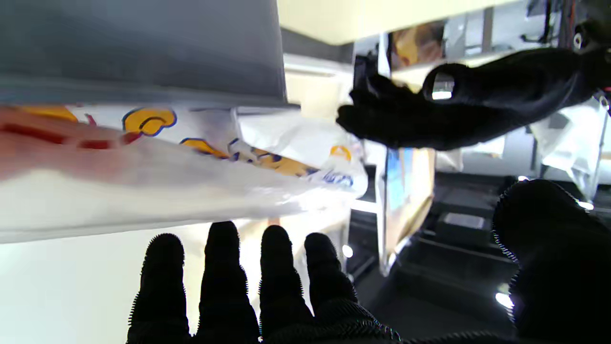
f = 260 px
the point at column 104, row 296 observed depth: 38.7 centimetres
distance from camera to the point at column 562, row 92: 17.1 centimetres
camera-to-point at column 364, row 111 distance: 23.8 centimetres
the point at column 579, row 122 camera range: 132.1 centimetres
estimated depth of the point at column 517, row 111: 17.7 centimetres
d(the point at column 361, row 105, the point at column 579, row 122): 177.4 centimetres
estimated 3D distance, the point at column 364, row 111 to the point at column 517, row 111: 10.9 centimetres
